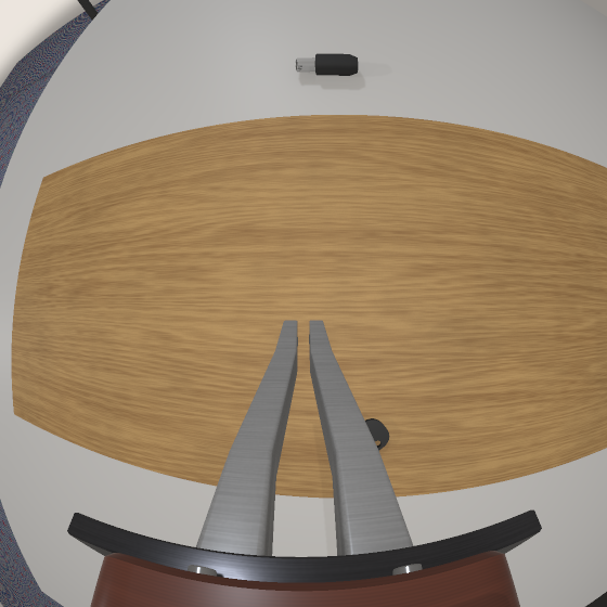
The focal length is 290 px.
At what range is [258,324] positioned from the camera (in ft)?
0.514

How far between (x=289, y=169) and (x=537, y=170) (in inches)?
7.18

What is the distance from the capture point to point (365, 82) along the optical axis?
175 mm

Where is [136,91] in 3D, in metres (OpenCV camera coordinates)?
(-0.164, -0.207, 0.201)

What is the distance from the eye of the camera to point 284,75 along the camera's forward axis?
18.3 cm

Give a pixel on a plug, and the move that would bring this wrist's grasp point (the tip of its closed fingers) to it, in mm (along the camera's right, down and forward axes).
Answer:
[328, 64], offset (19, -188, 44)

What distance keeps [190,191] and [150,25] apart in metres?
0.335

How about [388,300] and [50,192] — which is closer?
[388,300]

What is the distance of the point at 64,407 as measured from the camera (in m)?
0.163

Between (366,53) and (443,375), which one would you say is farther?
(366,53)

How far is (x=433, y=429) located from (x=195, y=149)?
0.769 ft

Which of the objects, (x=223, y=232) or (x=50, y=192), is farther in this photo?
(x=50, y=192)

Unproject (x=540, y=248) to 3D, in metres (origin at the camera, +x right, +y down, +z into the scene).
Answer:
(0.155, -0.036, 0.146)

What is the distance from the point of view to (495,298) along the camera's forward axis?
0.145 meters

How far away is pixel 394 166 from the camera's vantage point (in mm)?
162

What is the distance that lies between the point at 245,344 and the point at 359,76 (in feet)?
0.694

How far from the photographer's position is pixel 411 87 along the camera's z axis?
0.171 m

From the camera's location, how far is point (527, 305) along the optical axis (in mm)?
142
